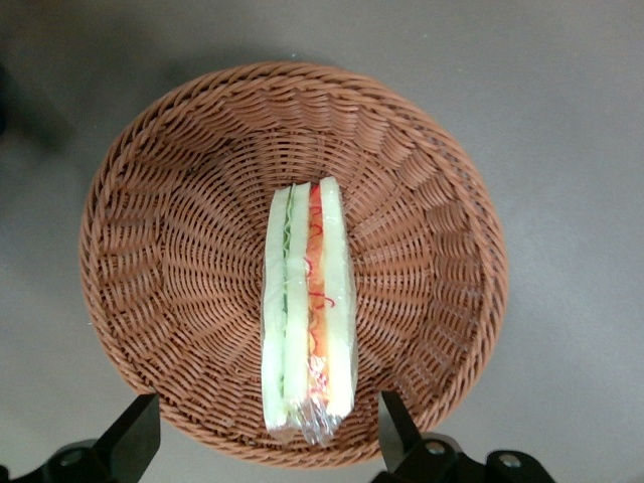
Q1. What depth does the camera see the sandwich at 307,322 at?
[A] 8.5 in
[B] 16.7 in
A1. [A]

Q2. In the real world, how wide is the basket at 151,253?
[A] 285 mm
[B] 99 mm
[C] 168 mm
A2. [A]

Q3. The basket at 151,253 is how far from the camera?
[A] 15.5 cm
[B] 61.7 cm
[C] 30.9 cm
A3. [C]

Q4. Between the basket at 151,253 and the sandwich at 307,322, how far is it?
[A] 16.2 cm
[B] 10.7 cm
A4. [A]

